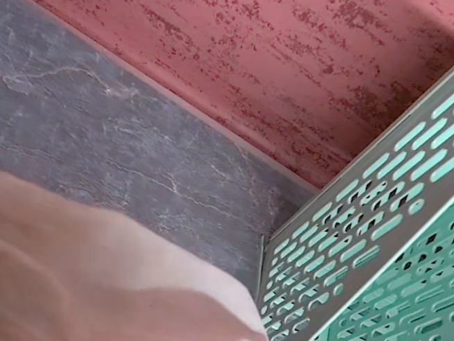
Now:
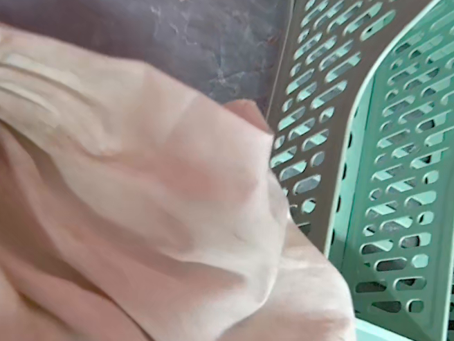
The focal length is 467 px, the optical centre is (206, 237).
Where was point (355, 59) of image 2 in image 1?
out of view
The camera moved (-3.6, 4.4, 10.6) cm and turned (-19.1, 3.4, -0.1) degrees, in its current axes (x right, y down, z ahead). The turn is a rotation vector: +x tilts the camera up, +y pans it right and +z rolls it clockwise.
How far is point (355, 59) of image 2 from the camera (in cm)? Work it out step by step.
Same point in image 1: out of view, so can't triangulate
Depth by eye ~ 24.0 cm
